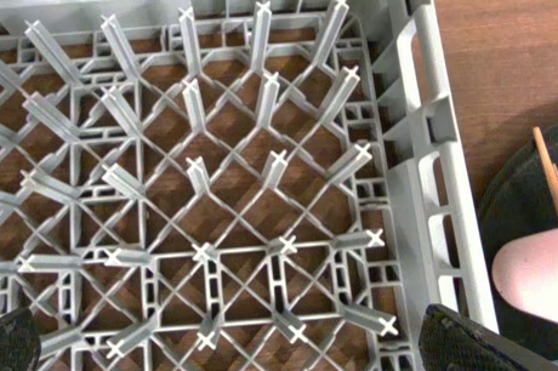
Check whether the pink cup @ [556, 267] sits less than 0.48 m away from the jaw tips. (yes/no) Yes.
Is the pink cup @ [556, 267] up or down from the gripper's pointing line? Down.
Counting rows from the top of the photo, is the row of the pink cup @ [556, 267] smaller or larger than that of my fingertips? Smaller.
